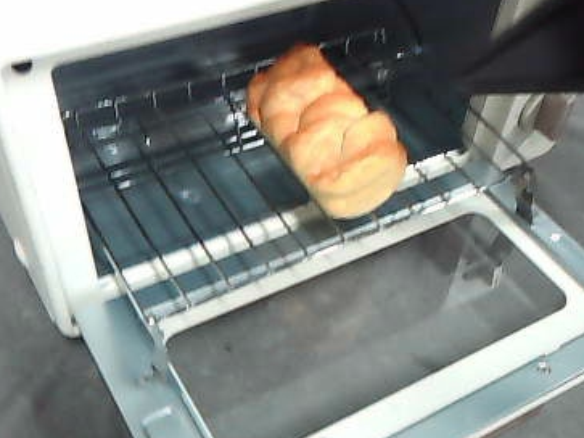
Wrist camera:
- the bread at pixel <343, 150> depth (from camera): 40.7 centimetres.
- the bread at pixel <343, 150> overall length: 10.2 centimetres.
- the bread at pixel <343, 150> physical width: 5.8 centimetres.
